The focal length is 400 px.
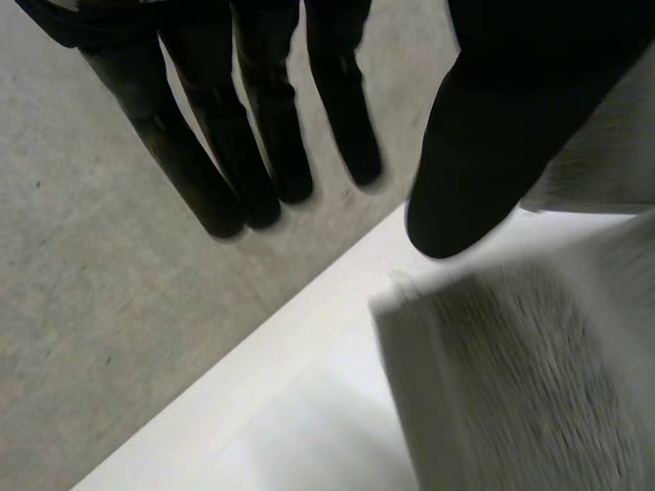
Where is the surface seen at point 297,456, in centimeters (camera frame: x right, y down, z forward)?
(-3.0, 20.3, 39.0)

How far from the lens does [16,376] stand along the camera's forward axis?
0.468 meters

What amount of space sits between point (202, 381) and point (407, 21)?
664 mm

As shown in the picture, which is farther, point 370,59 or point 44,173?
point 370,59

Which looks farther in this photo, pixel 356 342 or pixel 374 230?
pixel 374 230

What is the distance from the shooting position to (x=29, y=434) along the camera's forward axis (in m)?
0.481

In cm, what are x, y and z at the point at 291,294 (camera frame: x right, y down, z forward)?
(-5.9, 7.2, 63.8)

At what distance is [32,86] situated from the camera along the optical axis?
0.433 meters

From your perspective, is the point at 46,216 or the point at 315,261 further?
the point at 315,261

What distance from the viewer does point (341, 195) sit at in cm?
66.5

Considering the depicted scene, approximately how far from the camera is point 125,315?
51.5cm

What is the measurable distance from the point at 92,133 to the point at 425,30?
0.566 m

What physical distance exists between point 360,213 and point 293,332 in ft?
0.804

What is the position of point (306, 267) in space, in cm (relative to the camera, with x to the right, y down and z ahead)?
(-3.5, 3.0, 64.8)

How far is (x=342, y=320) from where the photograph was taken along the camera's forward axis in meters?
0.535

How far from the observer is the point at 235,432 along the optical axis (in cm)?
45.1

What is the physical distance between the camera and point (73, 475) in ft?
1.670

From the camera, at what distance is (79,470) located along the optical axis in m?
0.511

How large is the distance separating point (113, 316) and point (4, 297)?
0.372ft

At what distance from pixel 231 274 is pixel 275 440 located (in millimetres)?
245

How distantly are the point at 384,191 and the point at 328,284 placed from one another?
20.6cm
